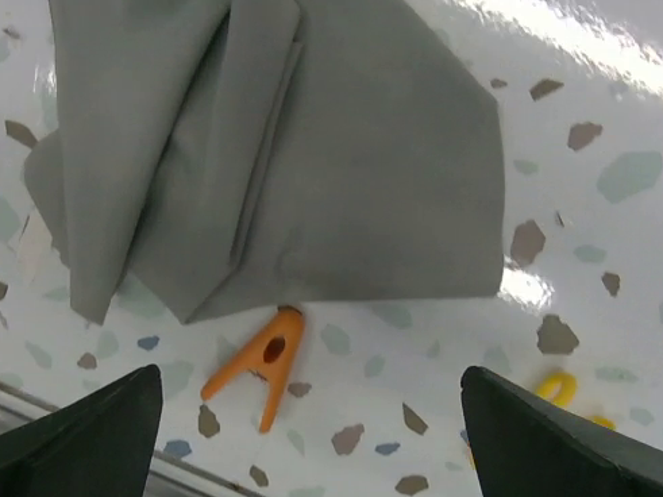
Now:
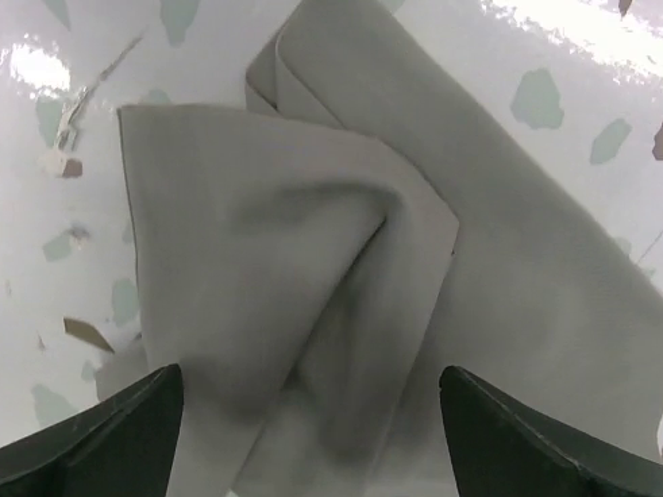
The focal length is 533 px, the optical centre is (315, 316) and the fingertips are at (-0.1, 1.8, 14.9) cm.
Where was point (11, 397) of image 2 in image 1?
out of view
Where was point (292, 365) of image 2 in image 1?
[166, 139]
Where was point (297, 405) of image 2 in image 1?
[175, 174]
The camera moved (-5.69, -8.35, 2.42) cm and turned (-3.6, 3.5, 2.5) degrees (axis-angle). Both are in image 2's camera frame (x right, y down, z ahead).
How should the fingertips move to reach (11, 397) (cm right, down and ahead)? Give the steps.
Same point in image 1: out of view, so can't triangulate
Depth by eye: about 18.6 cm
Right of the camera: about -10.8 cm
Down from the camera: about 2.9 cm
From the fingertips = (right, down, depth) - fingertips = (-10.8, 2.9, 18.6) - (-0.1, 1.8, 14.9) = (-10.7, 1.1, 3.7) cm
Is that point where the fingertips would close? no
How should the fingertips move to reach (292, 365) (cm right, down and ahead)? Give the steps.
Same point in image 1: (166, 139)
Lens distortion: small
With the camera's turn undone = (166, 139) rotated by (3.6, -3.5, -2.5) degrees = (118, 105)
Disparity in y = 105 - 365 = -260 px
Pixels from centre = 105 - 316 = -211 px
Depth = (focal length * move down - pixels from centre * move ahead) / disparity = (533 * (-8.35) - (-211) * 2.42) / (-260) = (-4450.55 - (-510.62)) / (-260) = -3939.93 / (-260) = 15.2 cm
Right of the camera = (x - centre x) * depth / focal length = (292 - 315) * 15.2 / 533 = -0.7 cm
Down from the camera = (y - centre y) * depth / focal length = (365 - 316) * 15.2 / 533 = 1.4 cm
From the fingertips = (right, down, depth) - fingertips = (-0.7, 1.4, 15.2) - (-0.1, 1.8, 14.9) = (-0.6, -0.4, 0.3) cm
Is that point where the fingertips would close? yes
